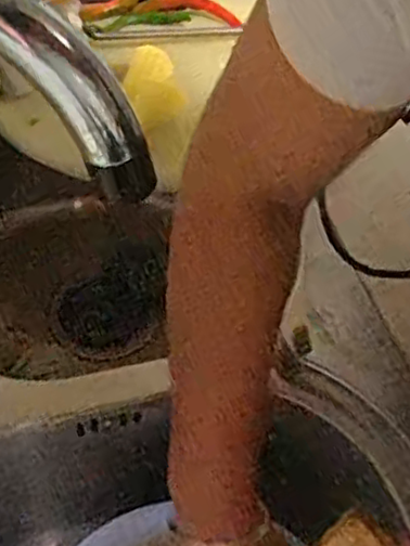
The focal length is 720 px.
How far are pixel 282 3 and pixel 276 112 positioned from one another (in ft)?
0.277

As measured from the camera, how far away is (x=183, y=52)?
0.612m

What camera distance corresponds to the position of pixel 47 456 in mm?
594

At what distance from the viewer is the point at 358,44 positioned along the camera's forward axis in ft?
0.910

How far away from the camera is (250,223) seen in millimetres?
405

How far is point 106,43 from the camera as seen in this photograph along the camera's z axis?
2.007 ft

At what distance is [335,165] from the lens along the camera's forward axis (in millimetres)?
397

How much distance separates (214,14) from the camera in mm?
653

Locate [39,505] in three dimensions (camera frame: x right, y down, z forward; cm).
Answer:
(-13.0, 17.7, 58.6)

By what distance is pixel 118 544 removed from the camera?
527 mm

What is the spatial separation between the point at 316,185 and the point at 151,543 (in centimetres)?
28.3

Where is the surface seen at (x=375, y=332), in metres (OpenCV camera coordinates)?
(0.110, 0.035, 0.506)

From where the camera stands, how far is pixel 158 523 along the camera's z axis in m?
0.537

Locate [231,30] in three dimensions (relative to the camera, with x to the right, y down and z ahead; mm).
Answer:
(25, -217, 629)

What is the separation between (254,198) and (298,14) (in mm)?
124
